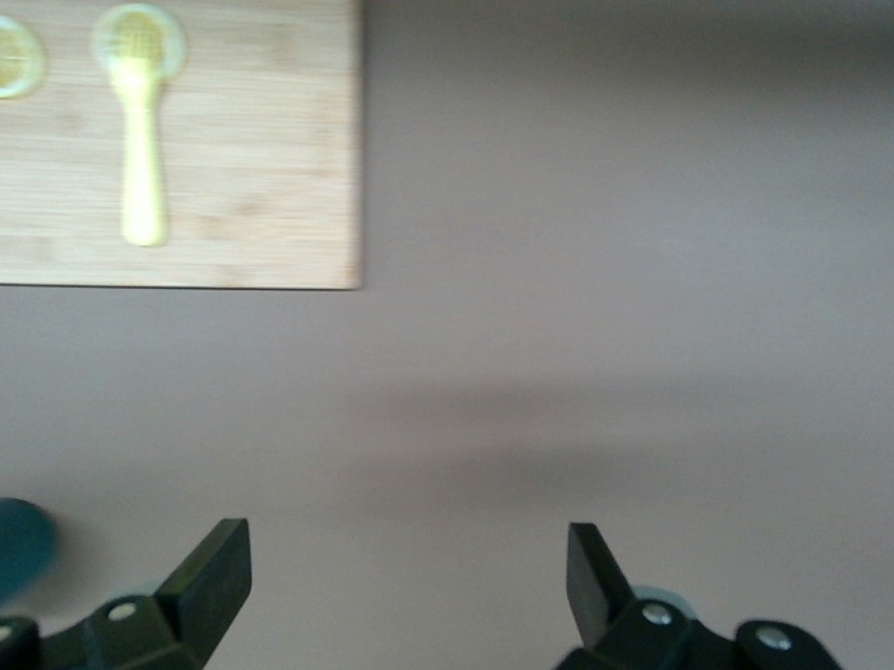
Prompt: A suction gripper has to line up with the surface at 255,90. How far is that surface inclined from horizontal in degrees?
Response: Roughly 1°.

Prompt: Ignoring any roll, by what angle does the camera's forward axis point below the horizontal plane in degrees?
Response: Roughly 82°.

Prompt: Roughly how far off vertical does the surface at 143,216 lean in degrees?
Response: Roughly 88°.

